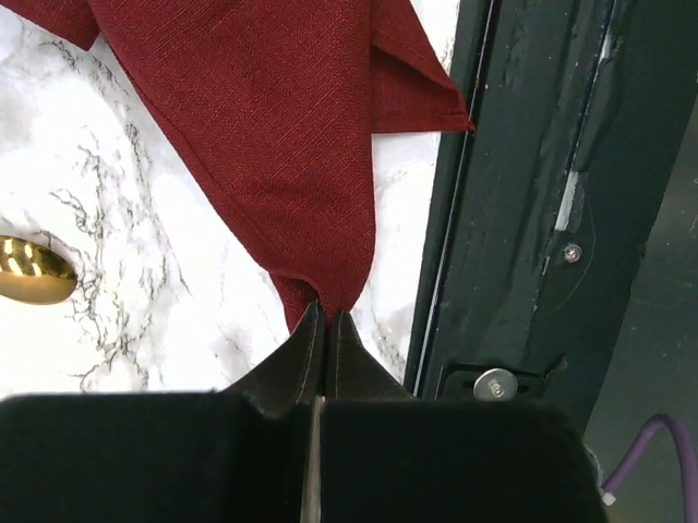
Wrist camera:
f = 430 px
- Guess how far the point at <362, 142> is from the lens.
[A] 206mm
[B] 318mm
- [A]
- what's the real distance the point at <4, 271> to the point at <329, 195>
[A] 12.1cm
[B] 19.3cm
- [B]
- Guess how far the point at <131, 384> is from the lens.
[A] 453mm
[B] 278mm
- [B]
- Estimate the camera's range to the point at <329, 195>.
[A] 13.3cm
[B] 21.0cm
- [B]
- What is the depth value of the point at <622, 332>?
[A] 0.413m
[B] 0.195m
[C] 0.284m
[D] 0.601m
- [C]
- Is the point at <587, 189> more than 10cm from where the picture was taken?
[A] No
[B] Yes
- [B]
